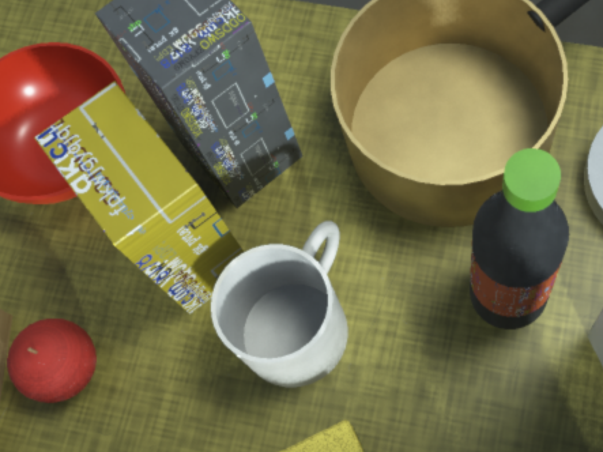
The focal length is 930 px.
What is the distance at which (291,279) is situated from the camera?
71.1 cm

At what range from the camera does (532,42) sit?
0.703m

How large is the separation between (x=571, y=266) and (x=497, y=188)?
0.096m

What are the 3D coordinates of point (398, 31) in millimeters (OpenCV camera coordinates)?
(77, -155, 742)

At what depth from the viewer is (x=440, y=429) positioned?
67.2cm

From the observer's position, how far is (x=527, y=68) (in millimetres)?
741

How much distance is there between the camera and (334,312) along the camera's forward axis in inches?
24.81

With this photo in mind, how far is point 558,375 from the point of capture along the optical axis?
26.43 inches

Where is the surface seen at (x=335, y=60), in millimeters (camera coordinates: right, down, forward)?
(25, -120, 679)

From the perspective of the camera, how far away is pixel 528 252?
540 millimetres

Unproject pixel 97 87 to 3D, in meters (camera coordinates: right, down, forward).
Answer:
(-0.166, -0.113, 0.789)

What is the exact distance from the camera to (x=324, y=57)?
2.591 feet

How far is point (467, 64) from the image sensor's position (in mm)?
763
